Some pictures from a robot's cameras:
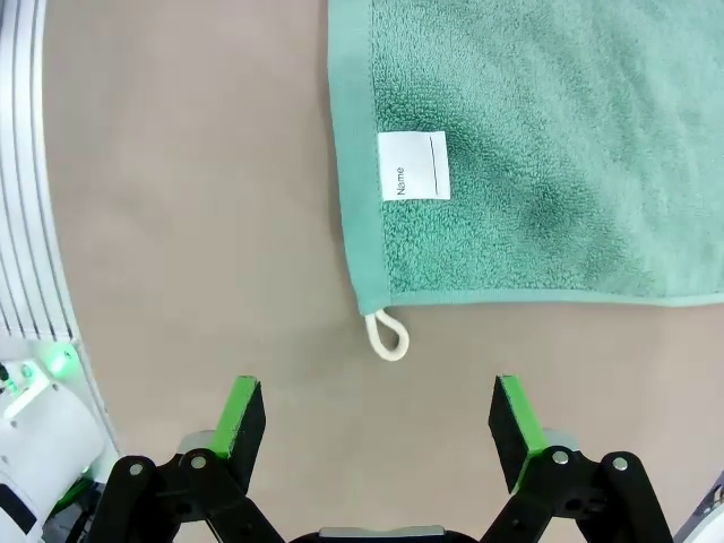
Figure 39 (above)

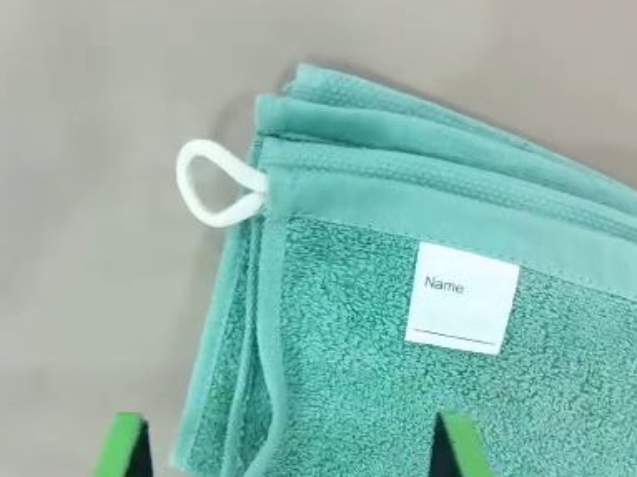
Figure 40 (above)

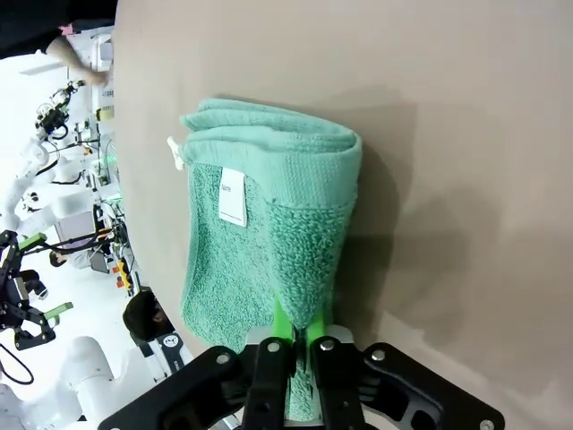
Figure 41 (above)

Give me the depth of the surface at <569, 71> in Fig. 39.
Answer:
Roughly 160mm.
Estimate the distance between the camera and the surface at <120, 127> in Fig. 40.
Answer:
Around 205mm.
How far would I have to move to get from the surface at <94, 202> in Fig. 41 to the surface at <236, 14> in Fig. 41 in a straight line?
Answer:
I'd say 1707mm.
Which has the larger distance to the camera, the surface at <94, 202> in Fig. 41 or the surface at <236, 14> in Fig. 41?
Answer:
The surface at <94, 202> in Fig. 41 is the farther one.
